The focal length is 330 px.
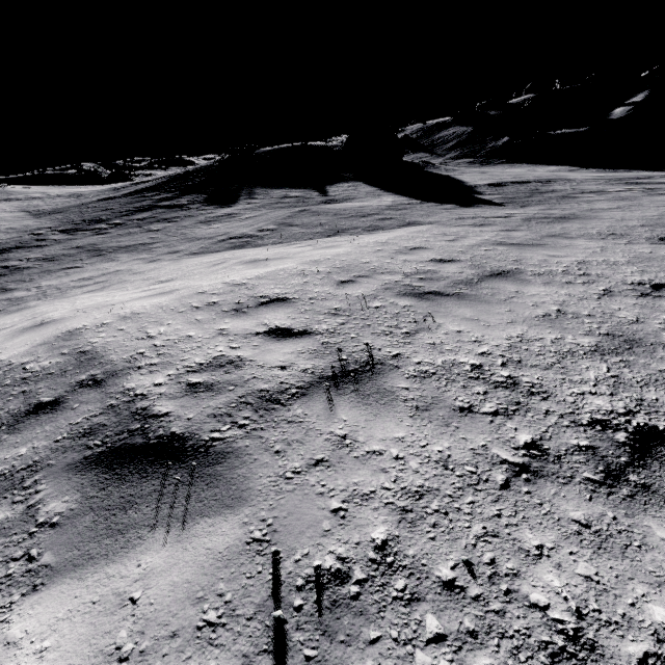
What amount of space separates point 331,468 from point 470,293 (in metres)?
3.91

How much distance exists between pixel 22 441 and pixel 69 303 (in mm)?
5202

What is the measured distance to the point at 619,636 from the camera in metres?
1.39

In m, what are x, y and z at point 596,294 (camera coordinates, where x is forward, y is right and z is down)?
(4.90, 3.90, -0.56)

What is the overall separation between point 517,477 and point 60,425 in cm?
341

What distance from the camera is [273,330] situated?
3.97 meters

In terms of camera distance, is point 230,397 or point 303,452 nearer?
point 303,452

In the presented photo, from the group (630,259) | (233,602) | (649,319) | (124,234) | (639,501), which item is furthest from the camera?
(124,234)

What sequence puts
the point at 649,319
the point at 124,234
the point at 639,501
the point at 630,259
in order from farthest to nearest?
the point at 124,234 > the point at 630,259 > the point at 649,319 > the point at 639,501

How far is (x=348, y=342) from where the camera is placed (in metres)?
3.71

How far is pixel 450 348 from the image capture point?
3.58 m

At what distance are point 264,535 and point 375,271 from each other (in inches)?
195

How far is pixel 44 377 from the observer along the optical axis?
3.27 meters

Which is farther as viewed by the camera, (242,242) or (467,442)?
(242,242)

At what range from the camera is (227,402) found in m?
2.74

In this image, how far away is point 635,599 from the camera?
1.51 metres

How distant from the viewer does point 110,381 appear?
3072 millimetres

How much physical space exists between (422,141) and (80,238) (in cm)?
7718

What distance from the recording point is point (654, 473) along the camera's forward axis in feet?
6.98

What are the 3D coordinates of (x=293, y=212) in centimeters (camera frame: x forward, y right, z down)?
(1420, -166, -513)

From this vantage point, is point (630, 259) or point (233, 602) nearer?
point (233, 602)

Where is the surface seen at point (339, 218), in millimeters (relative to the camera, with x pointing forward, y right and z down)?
(12547, 255, -4293)

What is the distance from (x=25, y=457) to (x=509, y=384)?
3910 mm
